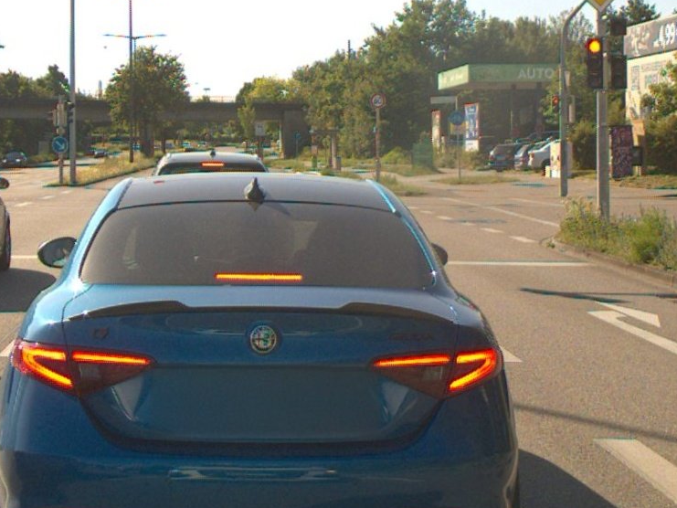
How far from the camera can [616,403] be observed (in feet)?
31.0

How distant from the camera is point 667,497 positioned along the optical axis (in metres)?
6.87

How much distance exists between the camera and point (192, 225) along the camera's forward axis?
5.04 metres

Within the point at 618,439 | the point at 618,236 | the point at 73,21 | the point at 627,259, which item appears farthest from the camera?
the point at 73,21

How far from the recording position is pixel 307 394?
4640 mm

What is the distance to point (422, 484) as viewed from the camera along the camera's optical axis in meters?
4.57

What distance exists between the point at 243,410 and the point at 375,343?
46cm

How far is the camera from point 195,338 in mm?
4565

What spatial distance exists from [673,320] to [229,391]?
34.1ft

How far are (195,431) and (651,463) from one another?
143 inches

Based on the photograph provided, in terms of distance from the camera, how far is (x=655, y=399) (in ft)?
31.5

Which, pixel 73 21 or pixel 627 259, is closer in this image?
pixel 627 259

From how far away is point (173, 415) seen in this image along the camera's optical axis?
459 centimetres

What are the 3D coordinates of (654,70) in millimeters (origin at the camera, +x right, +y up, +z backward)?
(14088, 7820, -66411)

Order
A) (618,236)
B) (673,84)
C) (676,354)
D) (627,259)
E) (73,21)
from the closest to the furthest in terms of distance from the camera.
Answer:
(676,354) < (627,259) < (618,236) < (673,84) < (73,21)

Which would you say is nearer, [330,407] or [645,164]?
[330,407]

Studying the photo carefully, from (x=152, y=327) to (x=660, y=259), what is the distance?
51.9ft

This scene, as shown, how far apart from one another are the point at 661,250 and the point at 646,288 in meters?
2.41

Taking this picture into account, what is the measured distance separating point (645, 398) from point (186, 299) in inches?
218

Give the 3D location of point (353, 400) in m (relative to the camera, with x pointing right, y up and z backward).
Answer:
(0.04, -0.43, -4.61)

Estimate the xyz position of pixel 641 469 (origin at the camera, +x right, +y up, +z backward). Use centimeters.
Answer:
(150, -101, -751)

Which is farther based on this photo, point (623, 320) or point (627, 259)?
point (627, 259)

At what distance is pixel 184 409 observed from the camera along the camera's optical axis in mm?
4595
